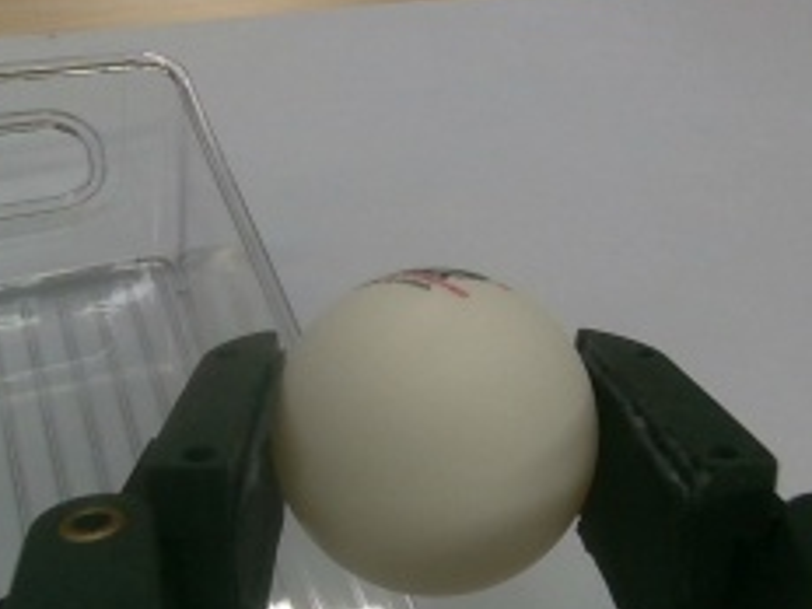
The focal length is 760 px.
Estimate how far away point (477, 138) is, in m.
0.302
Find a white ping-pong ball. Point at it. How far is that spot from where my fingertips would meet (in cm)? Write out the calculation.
Where the fingertips would meet: at (418, 397), depth ≈ 11.4 cm
White ping-pong ball: at (432, 435), depth ≈ 7.0 cm
Ahead = object depth − fingertip depth = 7.0 − 11.4 = -4.4 cm
Right of the fingertips ≈ -0.2 cm
Down from the fingertips ≈ 0.1 cm
Distance = √(ahead² + right² + down²) = √((-4.4)² + (-0.2)² + 0.1²) = 4.4 cm
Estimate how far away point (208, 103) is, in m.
0.285
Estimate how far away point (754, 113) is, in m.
0.345
